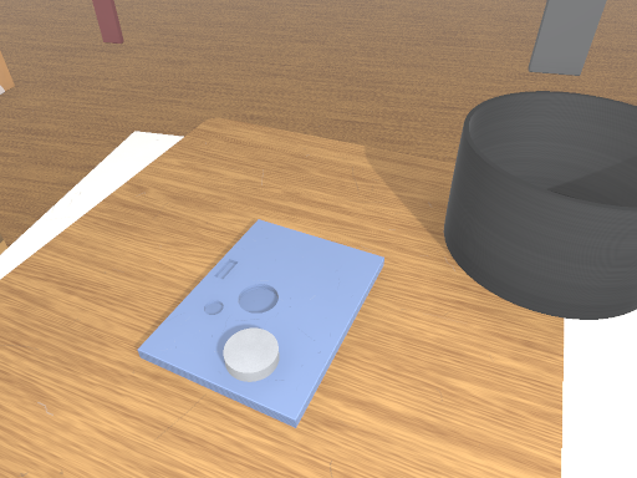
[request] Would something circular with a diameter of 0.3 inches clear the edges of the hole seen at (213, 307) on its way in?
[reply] yep
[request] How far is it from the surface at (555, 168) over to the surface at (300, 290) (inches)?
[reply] 10.4
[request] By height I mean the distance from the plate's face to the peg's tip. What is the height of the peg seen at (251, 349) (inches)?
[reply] 0.3
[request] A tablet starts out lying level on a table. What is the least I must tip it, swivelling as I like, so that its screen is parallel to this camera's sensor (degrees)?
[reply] 50
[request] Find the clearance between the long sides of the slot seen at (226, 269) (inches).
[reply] 0.3
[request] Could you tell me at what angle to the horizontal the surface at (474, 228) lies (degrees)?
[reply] 89
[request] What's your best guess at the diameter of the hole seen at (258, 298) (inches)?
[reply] 1.1
